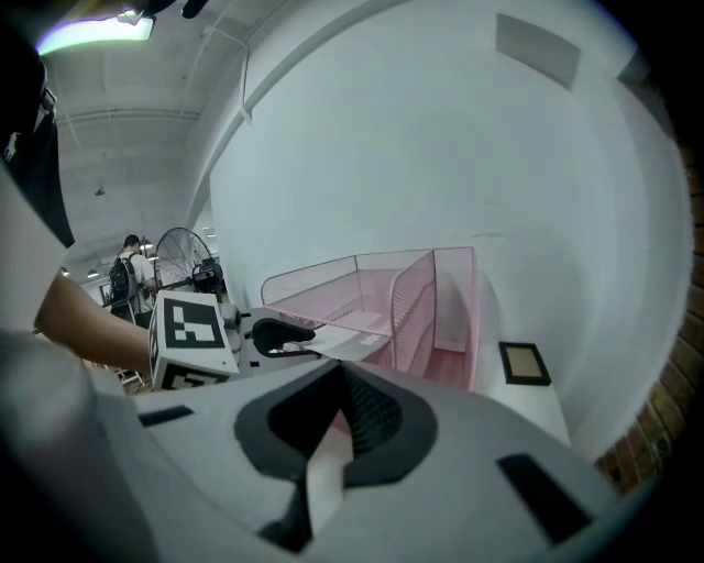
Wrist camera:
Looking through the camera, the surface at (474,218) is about 0.327 m away.
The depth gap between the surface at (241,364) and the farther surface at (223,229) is 1.056 m.
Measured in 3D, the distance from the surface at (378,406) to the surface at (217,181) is 1.880 m.
